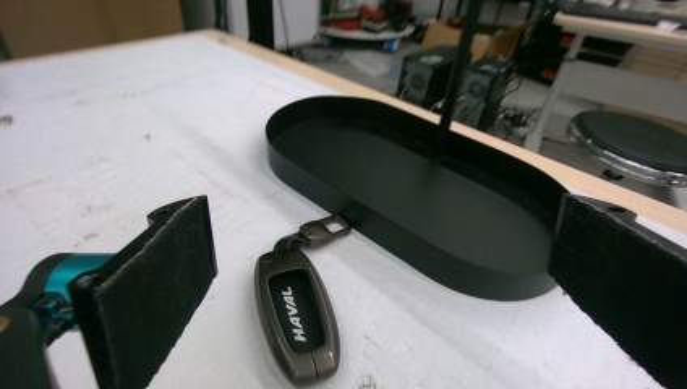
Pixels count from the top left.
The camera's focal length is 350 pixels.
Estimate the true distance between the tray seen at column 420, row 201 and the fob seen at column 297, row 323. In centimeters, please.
16.4
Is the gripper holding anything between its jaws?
No, it doesn't appear to be gripping anything
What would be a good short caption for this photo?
Car key fob beside a black tray
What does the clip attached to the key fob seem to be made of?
Dark metal
